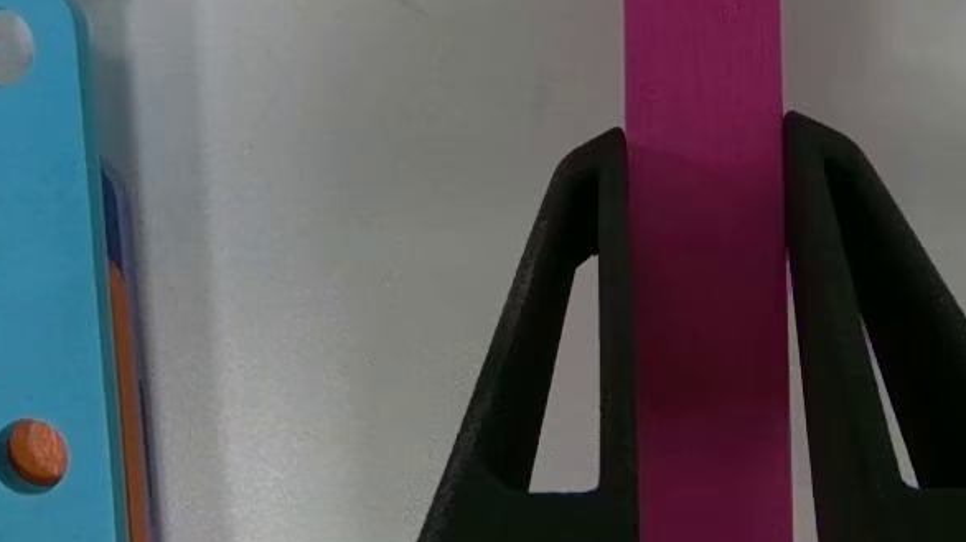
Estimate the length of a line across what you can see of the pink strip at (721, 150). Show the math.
Real size ≈ 1.8 cm
Endpoints: (627, 153), (782, 149)
Size in pixels = √((782 − 627)² + (153 − 149)²) = 155 px
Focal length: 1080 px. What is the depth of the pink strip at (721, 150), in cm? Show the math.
Distance = focal length × real size ÷ size in pixels = 1080 × 1.8 ÷ 155 = 12.5 cm
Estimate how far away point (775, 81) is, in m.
0.12
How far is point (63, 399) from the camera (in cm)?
13.0
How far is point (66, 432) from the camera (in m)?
0.13
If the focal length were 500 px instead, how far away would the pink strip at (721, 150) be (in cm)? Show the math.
Distance = focal length × real size ÷ size in pixels = 500 × 1.8 ÷ 155 = 5.8 cm
